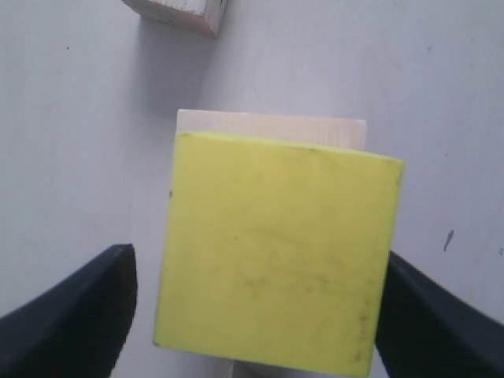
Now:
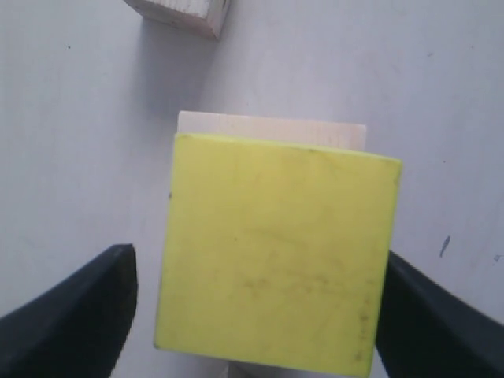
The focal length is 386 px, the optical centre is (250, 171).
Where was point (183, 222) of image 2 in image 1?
[182, 221]
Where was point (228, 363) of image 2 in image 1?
[232, 362]
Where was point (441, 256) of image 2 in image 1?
[443, 251]
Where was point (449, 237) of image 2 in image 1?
[452, 231]
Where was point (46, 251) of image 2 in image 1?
[48, 252]
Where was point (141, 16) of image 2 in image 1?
[139, 15]
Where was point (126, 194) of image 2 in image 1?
[126, 193]
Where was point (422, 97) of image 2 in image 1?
[422, 92]
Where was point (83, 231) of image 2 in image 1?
[84, 232]
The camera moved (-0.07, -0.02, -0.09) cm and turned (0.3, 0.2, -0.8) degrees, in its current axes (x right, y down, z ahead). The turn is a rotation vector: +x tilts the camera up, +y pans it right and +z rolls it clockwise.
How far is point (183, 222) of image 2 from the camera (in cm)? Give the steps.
In image 1: (182, 221)
Lens distortion: small
Without the rotation = (182, 221) rotated by (-0.3, -0.2, 0.8) degrees = (180, 222)
Shift in x = 180 - 183 = -3 px, too small to triangulate
Depth by eye ~ 10.4 cm
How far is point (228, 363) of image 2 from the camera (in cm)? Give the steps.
In image 1: (232, 362)
Lens distortion: small
Without the rotation = (232, 362) rotated by (-0.3, -0.2, 0.8) degrees = (228, 364)
Shift in y = 364 - 363 = 1 px, too small to triangulate
Depth by eye ~ 25.4 cm
